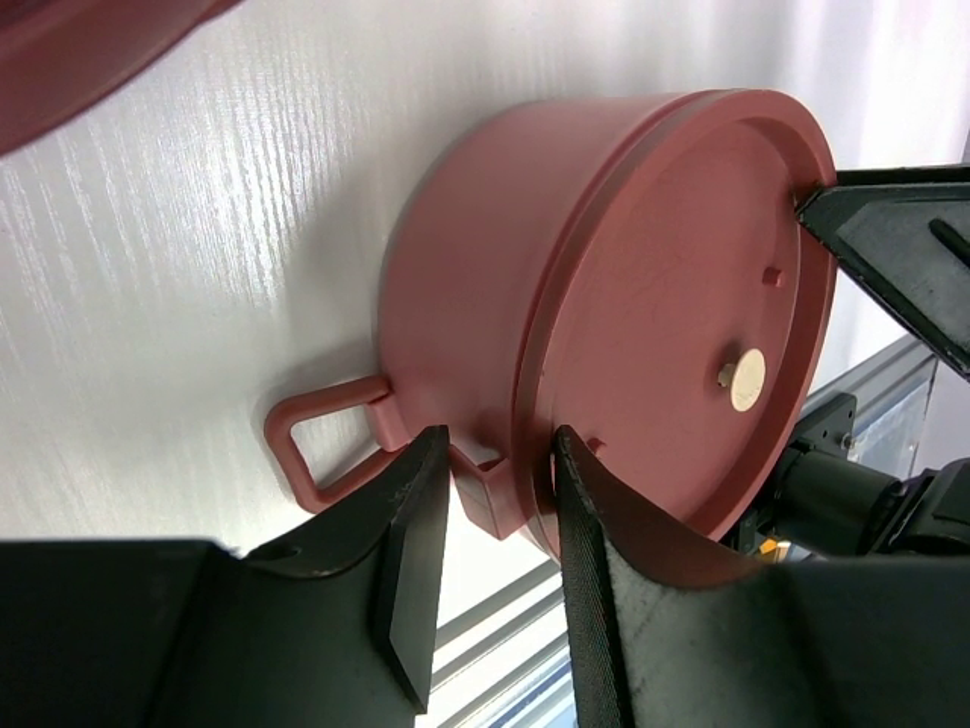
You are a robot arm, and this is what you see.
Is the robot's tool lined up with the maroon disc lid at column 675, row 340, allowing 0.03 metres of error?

no

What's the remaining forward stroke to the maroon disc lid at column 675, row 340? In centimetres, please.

Roughly 3.7 centimetres ahead of the tips.

